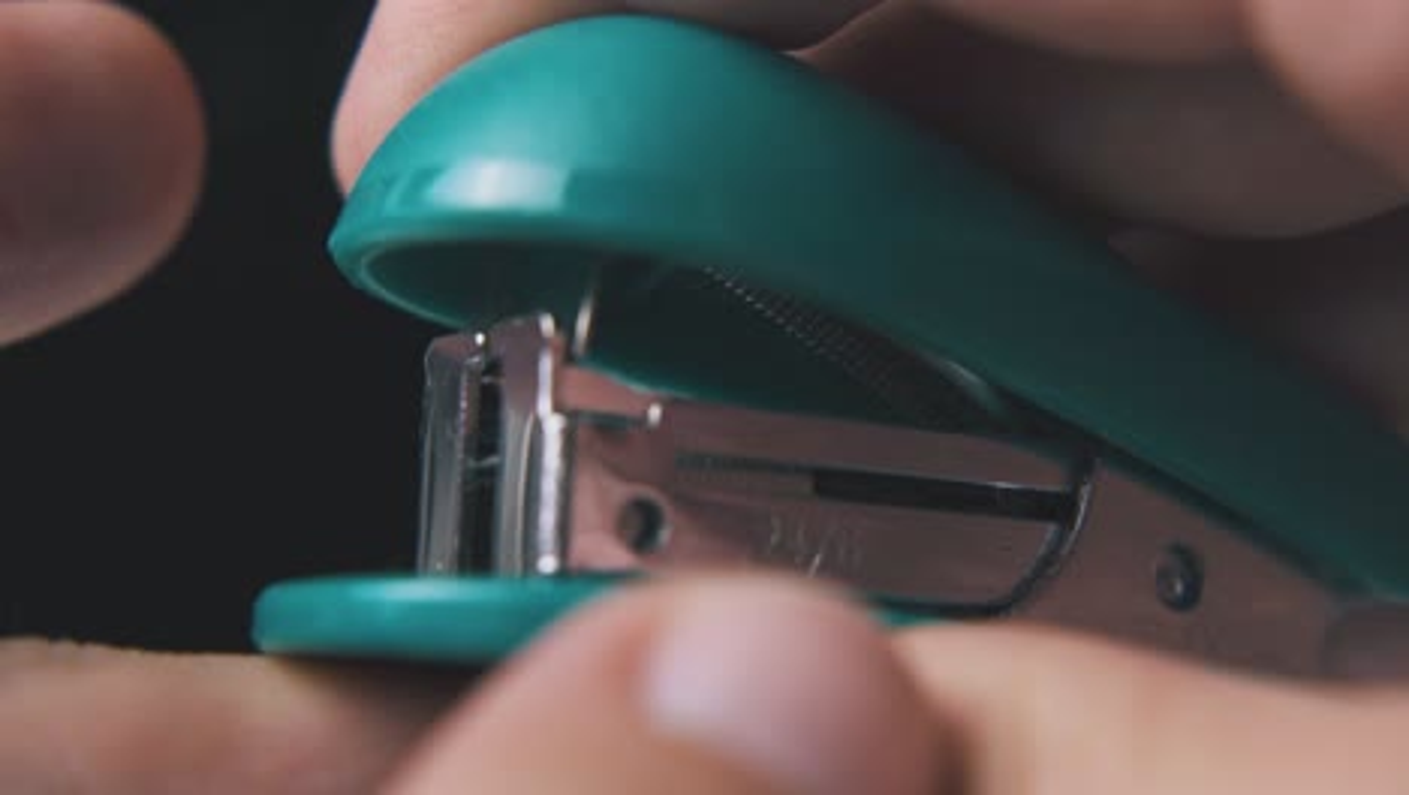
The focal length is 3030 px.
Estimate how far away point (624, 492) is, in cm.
16.1
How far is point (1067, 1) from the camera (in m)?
0.160
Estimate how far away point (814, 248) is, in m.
0.157
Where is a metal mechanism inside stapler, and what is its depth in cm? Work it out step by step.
Location: (826, 507)
Edges: (429, 435), (1341, 606)
Apparent span = sqrt((1341 - 429)^2 + (606 - 435)^2) = 928 px
Actual span: about 5.2 cm
Depth = focal length * actual span / apparent span = 3030 * 5.2 / 928 = 17.0 cm
